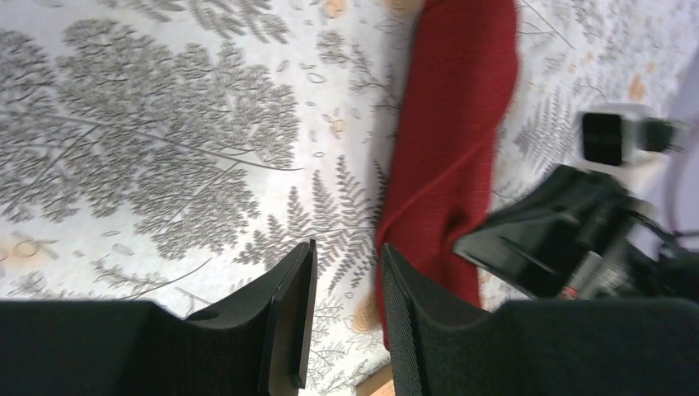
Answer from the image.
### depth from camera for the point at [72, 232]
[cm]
14.8 cm

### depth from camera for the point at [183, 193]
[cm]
17.1 cm

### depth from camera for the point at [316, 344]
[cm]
26.4 cm

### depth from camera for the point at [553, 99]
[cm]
37.5 cm

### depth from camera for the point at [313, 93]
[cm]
19.7 cm

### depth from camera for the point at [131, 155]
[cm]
15.2 cm

